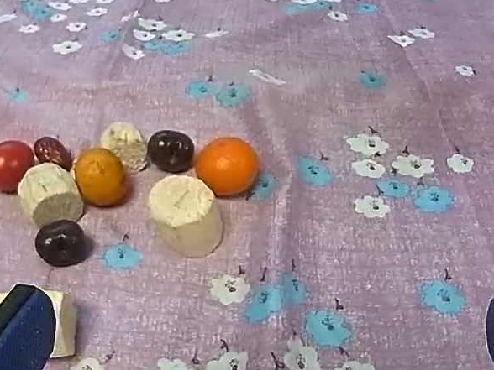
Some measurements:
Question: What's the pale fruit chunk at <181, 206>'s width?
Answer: about 1.3in

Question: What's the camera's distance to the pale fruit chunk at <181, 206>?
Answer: about 9.9in

